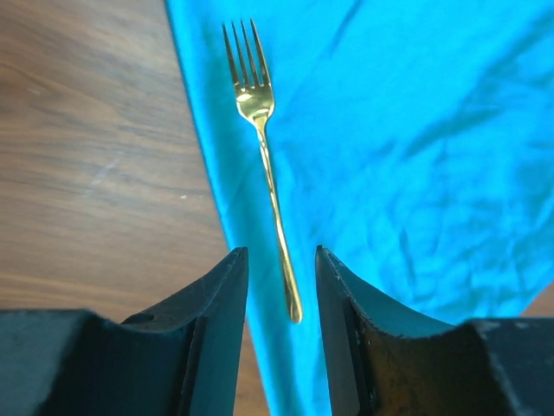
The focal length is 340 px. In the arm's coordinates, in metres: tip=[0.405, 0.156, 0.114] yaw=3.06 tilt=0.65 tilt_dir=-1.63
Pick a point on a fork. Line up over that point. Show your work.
Fork: pixel (254, 95)
Going straight down, the gripper lands at: (284, 208)
Error right in the picture ≈ -0.019 m
Error up in the picture ≈ 0.075 m
Picture right, in the arm's axes = (cos(yaw), sin(yaw)) = (cos(3.06), sin(3.06)) = (-0.997, 0.082)
Picture up, in the arm's axes = (-sin(yaw), cos(yaw)) = (-0.082, -0.997)
Move = error right × picture right + error up × picture up = -0.019 × (-0.997, 0.082) + 0.075 × (-0.082, -0.997) = (0.013, -0.076) m
Goal = tip + move = (0.405, 0.156) + (0.013, -0.076) = (0.418, 0.080) m
Length of the move = √(0.013² + (-0.076)²) = 0.077 m
Lined up before moving (within 0.02 m)? 0.077 ≥ 0.02, so no
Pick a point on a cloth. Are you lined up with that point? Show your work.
Cloth: pixel (410, 127)
Going straight down, the gripper lands at: (284, 208)
Error right in the picture ≈ 0.084 m
Error up in the picture ≈ 0.055 m
Picture right, in the arm's axes = (cos(yaw), sin(yaw)) = (cos(3.06), sin(3.06)) = (-0.997, 0.082)
Picture up, in the arm's axes = (-sin(yaw), cos(yaw)) = (-0.082, -0.997)
Move = error right × picture right + error up × picture up = 0.084 × (-0.997, 0.082) + 0.055 × (-0.082, -0.997) = (-0.088, -0.048) m
Goal = tip + move = (0.405, 0.156) + (-0.088, -0.048) = (0.317, 0.108) m
Length of the move = √((-0.088)² + (-0.048)²) = 0.100 m
Lined up (within 0.02 m)? 0.100 ≥ 0.02, so no
